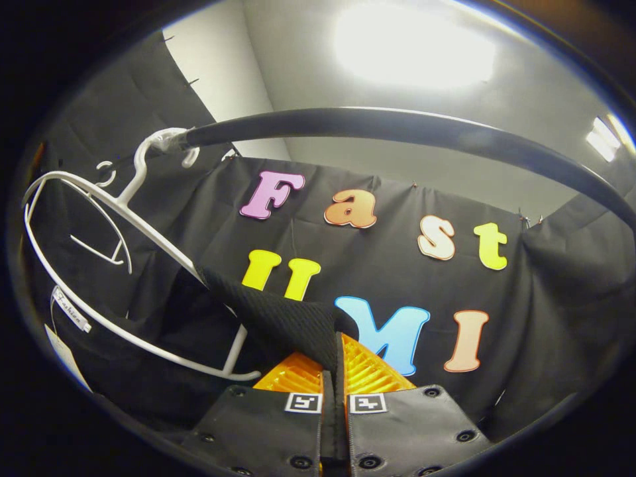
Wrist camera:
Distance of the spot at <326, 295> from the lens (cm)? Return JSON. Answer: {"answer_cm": 73.0}
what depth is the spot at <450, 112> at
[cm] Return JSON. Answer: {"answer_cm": 132.7}
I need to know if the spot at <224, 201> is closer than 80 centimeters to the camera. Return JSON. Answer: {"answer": false}
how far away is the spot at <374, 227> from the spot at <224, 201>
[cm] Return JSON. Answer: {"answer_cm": 79.0}
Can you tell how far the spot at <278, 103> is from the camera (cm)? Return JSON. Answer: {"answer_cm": 203.4}
